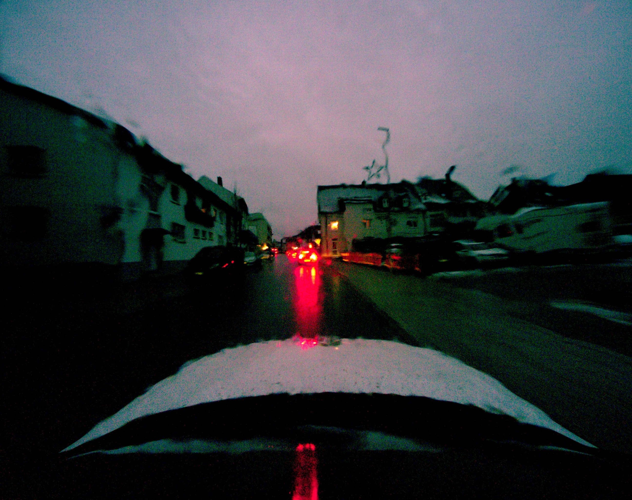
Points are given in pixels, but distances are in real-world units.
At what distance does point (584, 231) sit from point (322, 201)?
96.0 ft

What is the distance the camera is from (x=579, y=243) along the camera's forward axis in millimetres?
10941

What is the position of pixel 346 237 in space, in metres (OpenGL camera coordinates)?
(3.75, 1.56, -34.60)

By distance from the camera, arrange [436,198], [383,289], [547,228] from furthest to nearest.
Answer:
[436,198], [547,228], [383,289]

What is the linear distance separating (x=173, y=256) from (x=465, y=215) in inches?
1502

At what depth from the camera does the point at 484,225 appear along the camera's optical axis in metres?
16.1

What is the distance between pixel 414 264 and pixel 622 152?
25.9ft

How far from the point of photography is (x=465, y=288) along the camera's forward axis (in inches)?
293

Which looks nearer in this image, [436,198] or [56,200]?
[56,200]

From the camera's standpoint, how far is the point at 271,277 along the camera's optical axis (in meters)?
12.7

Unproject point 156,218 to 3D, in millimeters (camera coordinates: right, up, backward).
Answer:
(-10500, 1923, -15164)

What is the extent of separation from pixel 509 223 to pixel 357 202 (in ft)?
72.7

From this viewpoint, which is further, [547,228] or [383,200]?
[383,200]

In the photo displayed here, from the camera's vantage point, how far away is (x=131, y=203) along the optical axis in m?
12.7

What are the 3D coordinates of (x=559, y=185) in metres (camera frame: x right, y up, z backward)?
(5.96, 1.56, -5.90)

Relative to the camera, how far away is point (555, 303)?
527 centimetres

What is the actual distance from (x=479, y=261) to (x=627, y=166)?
840 centimetres

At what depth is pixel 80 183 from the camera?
11143mm

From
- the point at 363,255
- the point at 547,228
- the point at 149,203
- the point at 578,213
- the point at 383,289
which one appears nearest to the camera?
the point at 383,289

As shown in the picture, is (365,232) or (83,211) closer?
(83,211)

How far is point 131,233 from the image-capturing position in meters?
12.6

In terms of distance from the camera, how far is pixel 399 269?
13743mm

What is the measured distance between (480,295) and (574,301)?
5.84 ft
